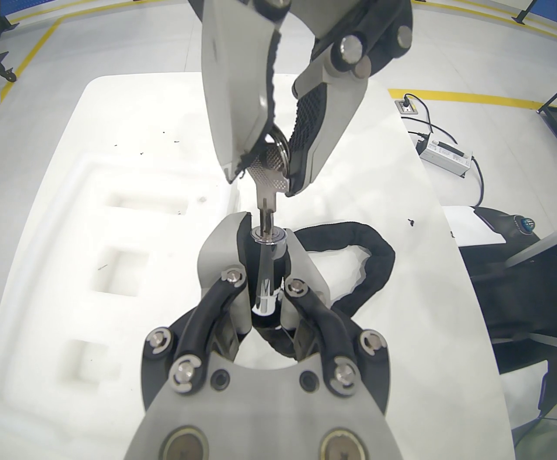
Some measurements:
sensor-to-spot at pixel (41, 318) distance - 7.8 inches.
deeper of the spot at pixel (65, 247) and the spot at pixel (470, 231) - The spot at pixel (470, 231).
depth to the spot at pixel (98, 370) - 7.1 inches.
